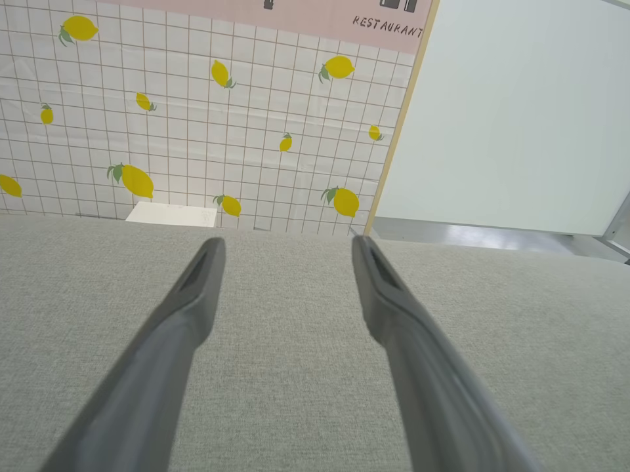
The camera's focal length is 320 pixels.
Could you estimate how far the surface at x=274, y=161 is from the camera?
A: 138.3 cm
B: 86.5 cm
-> B
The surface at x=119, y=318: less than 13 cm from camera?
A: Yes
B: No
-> B
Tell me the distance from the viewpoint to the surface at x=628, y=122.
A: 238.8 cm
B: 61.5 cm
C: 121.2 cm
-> C
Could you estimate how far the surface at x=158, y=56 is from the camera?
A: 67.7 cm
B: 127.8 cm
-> A
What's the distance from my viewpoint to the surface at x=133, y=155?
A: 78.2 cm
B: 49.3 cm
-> A
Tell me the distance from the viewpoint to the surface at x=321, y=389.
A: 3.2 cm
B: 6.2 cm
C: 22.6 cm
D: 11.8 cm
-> C
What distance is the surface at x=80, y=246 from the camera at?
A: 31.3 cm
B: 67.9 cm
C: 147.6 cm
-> A
